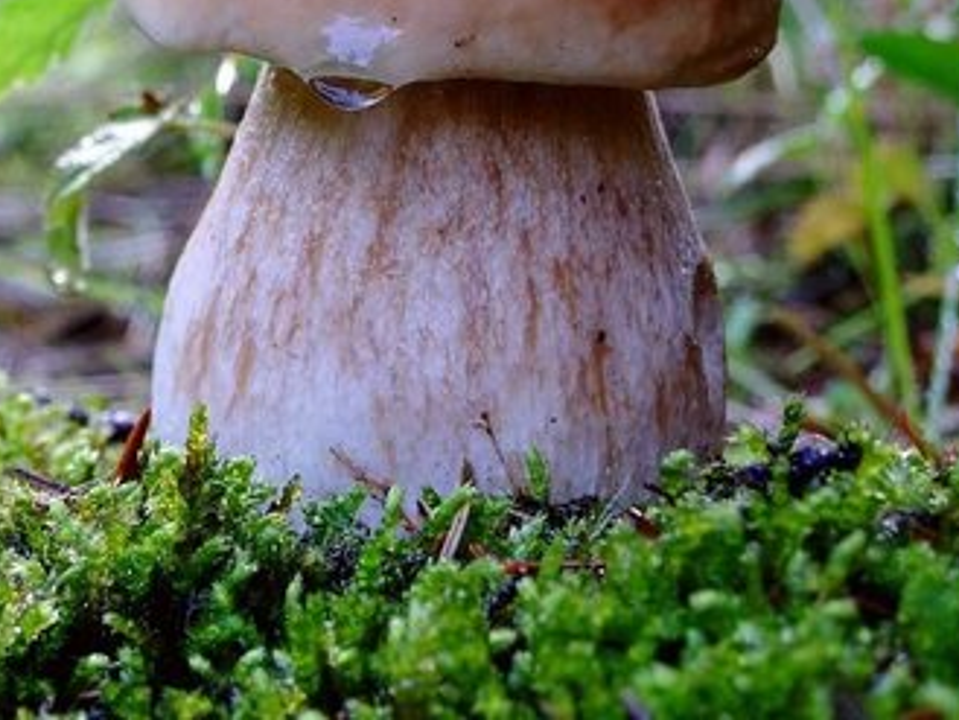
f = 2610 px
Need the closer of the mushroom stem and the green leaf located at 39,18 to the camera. the mushroom stem
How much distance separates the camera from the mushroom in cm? 29.3cm
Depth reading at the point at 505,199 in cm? 29.2cm
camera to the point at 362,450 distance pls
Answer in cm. 28.7cm
